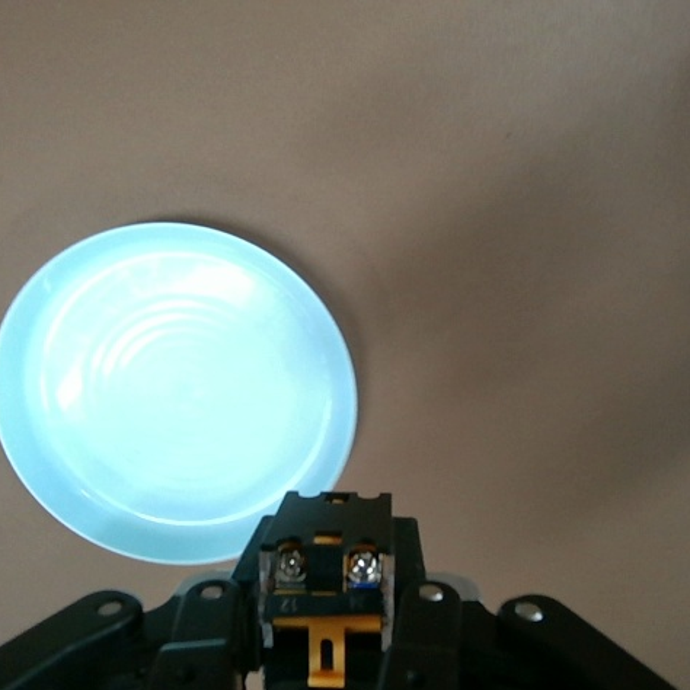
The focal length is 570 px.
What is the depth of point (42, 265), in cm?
28.8
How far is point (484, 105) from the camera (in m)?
0.29
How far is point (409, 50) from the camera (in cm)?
27.7
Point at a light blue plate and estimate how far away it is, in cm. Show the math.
Pixel: (173, 389)
Endpoints: (29, 489), (310, 288)
Apparent size = sqrt((310 - 29)^2 + (489 - 288)^2) = 345 px
Real size: about 18.3 cm
Depth = focal length * real size / apparent size = 570 * 18.3 / 345 = 30.2 cm
